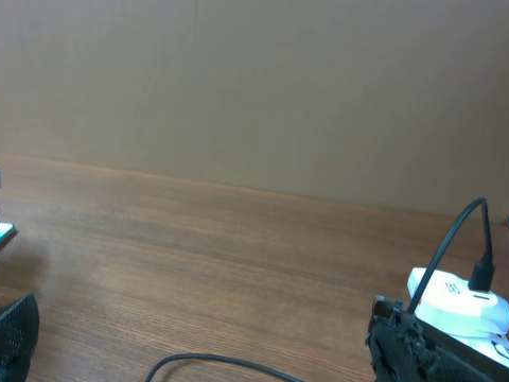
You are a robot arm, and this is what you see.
Do I correct left or right to get aligned with the white adapter @ (468, 313)? Right
Report the distance the white adapter @ (468, 313) lies ahead of the fingertips along the gripper's heading. 14.8cm
